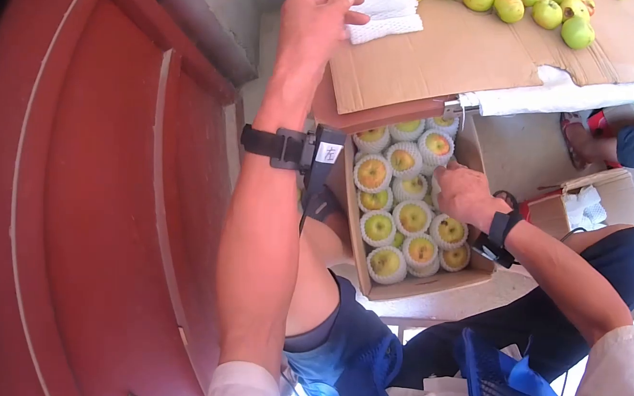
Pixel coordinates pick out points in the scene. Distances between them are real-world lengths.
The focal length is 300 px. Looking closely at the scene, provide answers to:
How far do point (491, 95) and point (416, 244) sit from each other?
365 mm

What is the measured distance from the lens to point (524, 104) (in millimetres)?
360

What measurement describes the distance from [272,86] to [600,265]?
0.462 metres

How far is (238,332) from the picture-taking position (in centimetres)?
26.2

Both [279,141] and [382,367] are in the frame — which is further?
[382,367]

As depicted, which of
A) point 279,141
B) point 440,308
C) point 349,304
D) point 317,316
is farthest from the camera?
point 440,308

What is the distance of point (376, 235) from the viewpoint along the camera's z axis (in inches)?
24.58

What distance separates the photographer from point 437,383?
32.8 cm

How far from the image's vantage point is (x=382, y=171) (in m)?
0.607

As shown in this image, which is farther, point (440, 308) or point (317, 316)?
point (440, 308)

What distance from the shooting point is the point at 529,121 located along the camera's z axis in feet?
2.311

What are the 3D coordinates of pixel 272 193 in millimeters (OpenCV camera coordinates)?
(-41, -4, 266)

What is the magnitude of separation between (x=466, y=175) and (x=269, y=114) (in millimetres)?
336

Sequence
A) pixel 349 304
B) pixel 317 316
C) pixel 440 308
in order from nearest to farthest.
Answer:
pixel 317 316 < pixel 349 304 < pixel 440 308

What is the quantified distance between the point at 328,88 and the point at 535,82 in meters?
0.349

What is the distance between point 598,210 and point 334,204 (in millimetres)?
779

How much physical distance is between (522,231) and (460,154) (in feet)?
1.150

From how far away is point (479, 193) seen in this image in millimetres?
397

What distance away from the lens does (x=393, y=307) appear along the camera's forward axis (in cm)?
75.5

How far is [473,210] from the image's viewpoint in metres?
0.369

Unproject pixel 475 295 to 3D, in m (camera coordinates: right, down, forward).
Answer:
(0.434, 0.274, 0.702)

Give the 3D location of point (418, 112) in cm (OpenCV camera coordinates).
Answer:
(15.0, -13.4, 41.8)

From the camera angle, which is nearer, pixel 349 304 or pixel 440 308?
pixel 349 304
